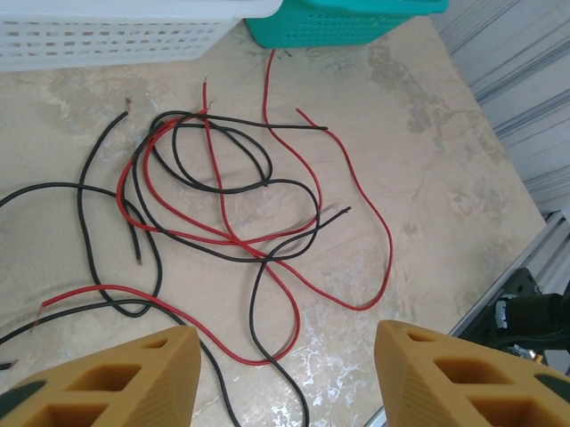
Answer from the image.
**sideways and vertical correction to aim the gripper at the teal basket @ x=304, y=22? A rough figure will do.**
2 centimetres to the right; 9 centimetres up.

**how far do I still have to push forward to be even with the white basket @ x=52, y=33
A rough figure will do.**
18 centimetres.

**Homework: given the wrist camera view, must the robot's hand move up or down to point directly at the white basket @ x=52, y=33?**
Up.

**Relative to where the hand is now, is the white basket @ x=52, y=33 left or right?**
Left.

